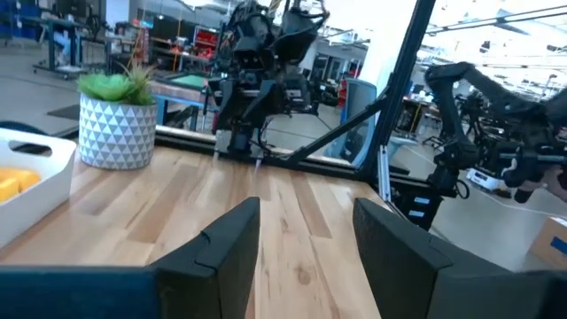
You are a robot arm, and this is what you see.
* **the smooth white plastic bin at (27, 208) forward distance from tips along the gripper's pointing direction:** 19.8 cm
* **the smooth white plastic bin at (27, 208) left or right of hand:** left
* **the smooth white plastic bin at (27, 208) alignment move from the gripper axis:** 31.5 cm to the left / 11.0 cm down
